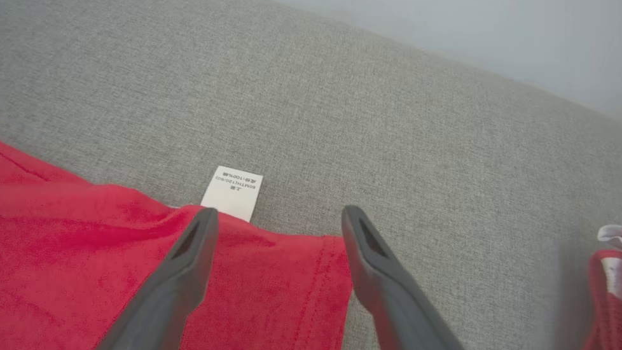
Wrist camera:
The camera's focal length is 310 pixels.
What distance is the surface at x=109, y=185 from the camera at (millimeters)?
The camera is 145 mm from the surface at x=109, y=185.
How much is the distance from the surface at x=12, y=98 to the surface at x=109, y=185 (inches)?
I get 3.5 in.
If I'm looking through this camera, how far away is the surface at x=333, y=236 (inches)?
Around 6.3 in.
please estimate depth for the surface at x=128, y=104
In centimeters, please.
The camera is 17.9 cm from the surface at x=128, y=104.
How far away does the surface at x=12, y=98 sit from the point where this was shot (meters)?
That's 0.165 m.
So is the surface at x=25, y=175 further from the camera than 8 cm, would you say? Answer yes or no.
yes
